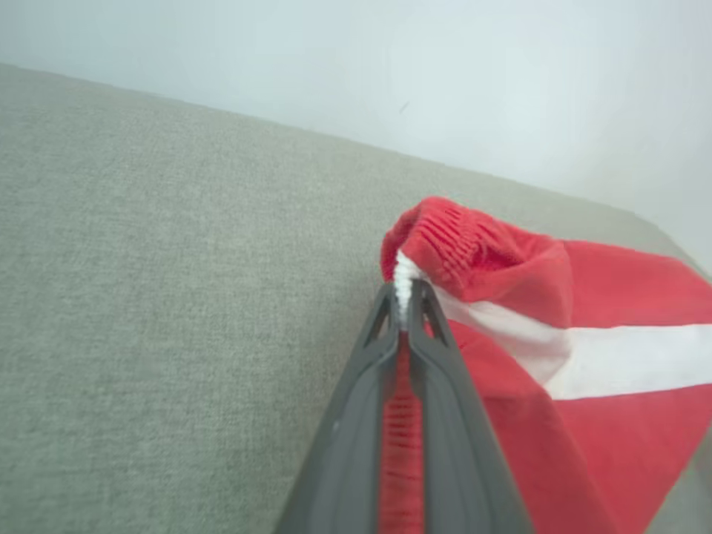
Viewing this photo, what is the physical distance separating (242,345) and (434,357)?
4.98 inches

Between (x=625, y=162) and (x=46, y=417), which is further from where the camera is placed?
(x=625, y=162)

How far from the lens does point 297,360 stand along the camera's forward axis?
0.595 ft

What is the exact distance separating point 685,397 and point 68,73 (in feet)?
2.21

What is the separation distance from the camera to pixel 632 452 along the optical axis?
5.92 inches

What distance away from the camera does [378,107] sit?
0.55 metres

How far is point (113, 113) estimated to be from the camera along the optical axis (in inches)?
11.45

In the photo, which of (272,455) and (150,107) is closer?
(272,455)

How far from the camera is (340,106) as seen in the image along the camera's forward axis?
0.54 metres

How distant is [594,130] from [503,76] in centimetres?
23.3

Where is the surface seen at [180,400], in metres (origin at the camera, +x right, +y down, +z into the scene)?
(-0.073, 0.056, 0.155)

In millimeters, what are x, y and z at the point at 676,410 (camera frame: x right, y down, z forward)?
(170, 76, 164)

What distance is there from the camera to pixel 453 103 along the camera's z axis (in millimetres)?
561

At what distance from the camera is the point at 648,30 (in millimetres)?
512

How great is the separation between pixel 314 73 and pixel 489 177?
0.28 m

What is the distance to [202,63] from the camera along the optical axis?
47.8cm

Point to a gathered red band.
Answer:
(457,236)

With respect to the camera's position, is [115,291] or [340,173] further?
[340,173]
